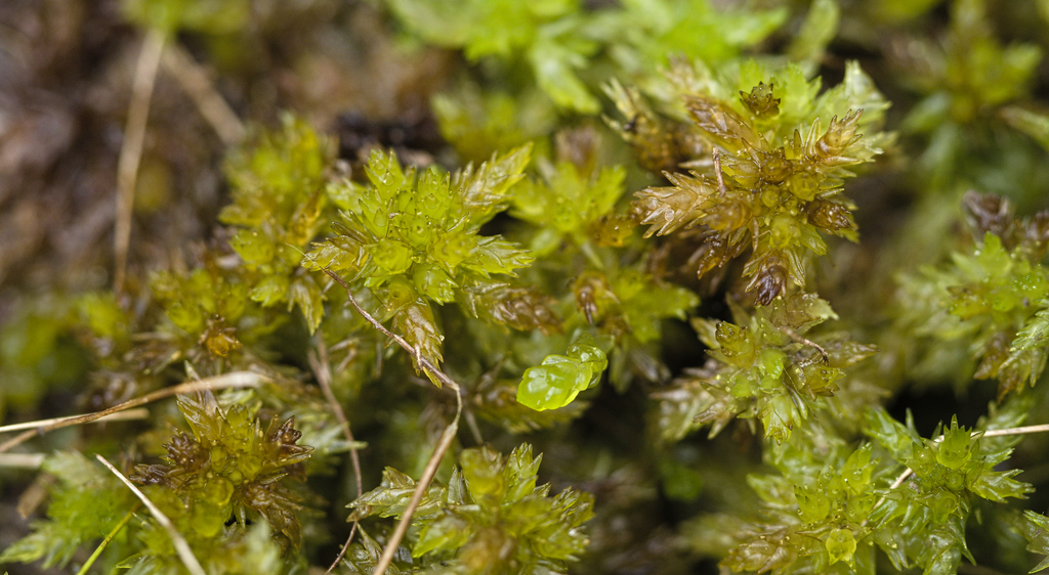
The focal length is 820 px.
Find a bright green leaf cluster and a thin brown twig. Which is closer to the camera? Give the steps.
Bright green leaf cluster: pixel (488, 516), depth ≈ 4.3 cm
Thin brown twig: pixel (134, 149), depth ≈ 6.5 cm
Comparison: 4.3 < 6.5
Closer: bright green leaf cluster
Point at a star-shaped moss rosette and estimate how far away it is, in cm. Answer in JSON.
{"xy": [766, 168], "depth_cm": 4.5}
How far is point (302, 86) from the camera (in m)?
0.07
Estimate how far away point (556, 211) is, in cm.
5.0
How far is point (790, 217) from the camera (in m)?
0.04
